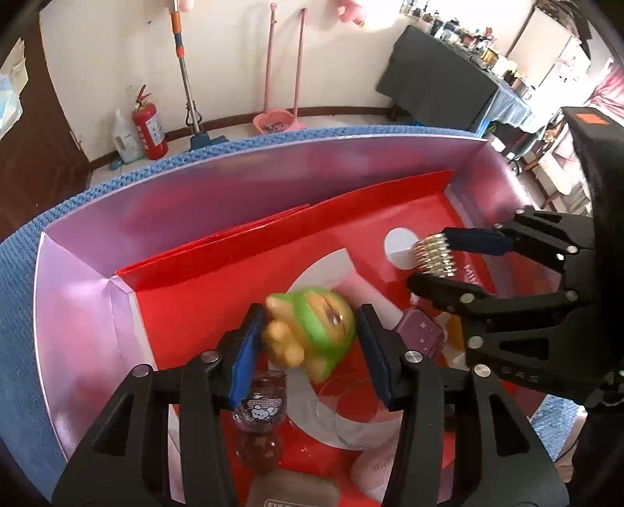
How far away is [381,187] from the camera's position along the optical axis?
15.2 centimetres

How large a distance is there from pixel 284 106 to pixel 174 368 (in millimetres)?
1397

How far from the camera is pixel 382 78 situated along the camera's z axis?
1.190 m

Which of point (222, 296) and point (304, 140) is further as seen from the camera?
point (222, 296)

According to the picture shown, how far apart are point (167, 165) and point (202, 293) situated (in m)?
0.075

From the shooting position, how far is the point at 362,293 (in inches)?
5.24

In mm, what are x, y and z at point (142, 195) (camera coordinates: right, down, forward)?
(-73, -23, 85)

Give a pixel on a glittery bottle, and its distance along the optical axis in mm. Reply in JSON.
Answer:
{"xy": [259, 413], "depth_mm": 87}

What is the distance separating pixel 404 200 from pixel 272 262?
0.366 ft

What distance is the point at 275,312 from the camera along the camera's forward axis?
102 mm

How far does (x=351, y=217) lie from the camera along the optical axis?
0.161 metres

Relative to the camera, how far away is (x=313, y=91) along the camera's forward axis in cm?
115.2

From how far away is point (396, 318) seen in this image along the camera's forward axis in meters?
0.128

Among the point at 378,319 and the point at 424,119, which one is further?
the point at 424,119

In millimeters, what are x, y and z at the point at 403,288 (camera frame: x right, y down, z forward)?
(64, 27, 155)

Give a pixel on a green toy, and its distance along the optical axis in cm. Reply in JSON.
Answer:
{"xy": [312, 332], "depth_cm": 9.5}

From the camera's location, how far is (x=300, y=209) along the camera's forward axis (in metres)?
0.135

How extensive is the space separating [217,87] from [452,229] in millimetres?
1222

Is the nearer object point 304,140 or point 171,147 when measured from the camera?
point 304,140
